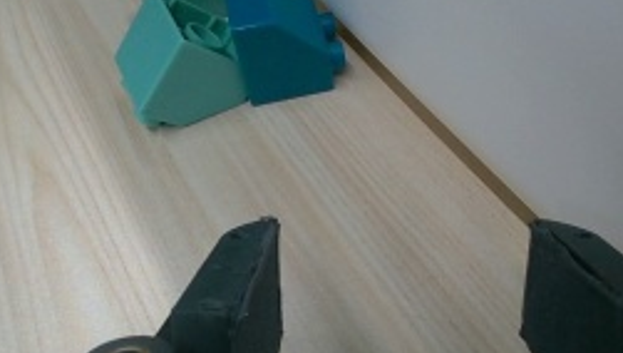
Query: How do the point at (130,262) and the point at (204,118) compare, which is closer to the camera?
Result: The point at (130,262)
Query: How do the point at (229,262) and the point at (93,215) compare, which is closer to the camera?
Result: The point at (229,262)
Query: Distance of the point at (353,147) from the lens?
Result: 17.3 centimeters
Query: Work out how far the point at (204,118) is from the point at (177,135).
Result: 1.1 centimeters
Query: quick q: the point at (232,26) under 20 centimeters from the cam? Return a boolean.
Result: True
